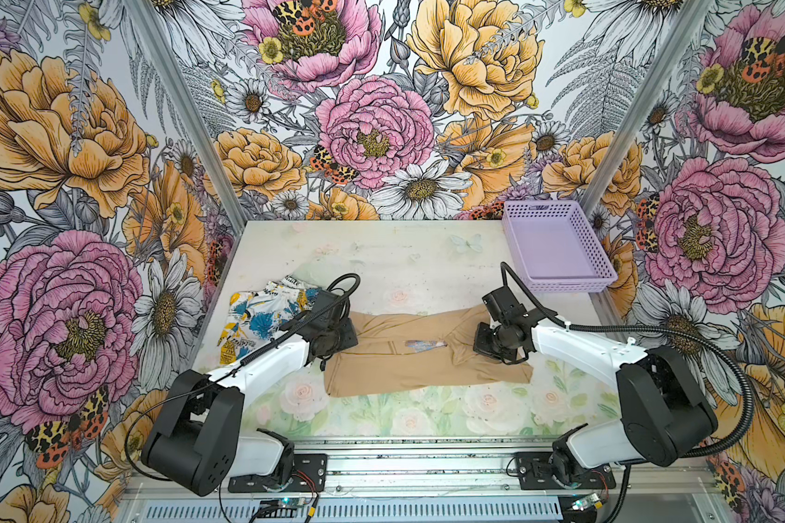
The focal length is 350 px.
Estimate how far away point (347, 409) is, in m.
0.844
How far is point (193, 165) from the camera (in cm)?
99.4
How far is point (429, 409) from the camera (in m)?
0.843
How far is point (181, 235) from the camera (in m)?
0.934
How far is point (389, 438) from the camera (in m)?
0.810
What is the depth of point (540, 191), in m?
1.190
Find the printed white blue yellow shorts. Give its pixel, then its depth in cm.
(255, 320), 96.0 cm
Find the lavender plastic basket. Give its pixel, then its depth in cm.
(543, 237), 121.3 cm
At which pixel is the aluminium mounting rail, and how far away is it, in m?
(310, 467), 0.755 m
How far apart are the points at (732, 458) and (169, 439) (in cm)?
101.2
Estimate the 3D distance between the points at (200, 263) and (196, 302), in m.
0.114
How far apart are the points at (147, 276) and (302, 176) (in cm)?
51.7
